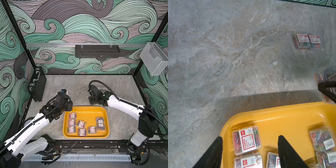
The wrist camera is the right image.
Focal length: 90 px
* **the labelled box at [246, 140] forward distance from tips along the gripper's axis:** 8.7 centimetres
* **gripper-frame vertical shift to the labelled box at [246, 140]:** 12.8 centimetres down
* **sideways offset of the labelled box at [246, 140] from fingertips:** 0.9 centimetres left
